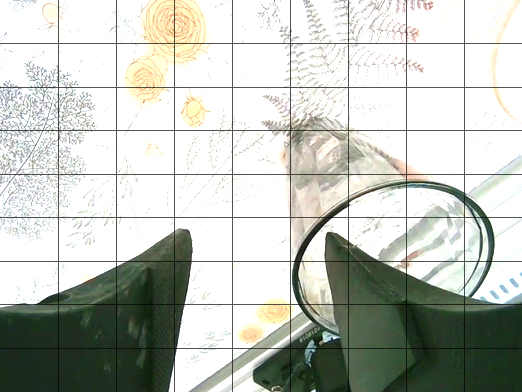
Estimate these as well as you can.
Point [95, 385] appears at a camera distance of 68 millimetres.
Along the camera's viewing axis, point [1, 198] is 264 millimetres out.
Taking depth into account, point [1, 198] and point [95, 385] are 267 millimetres apart.
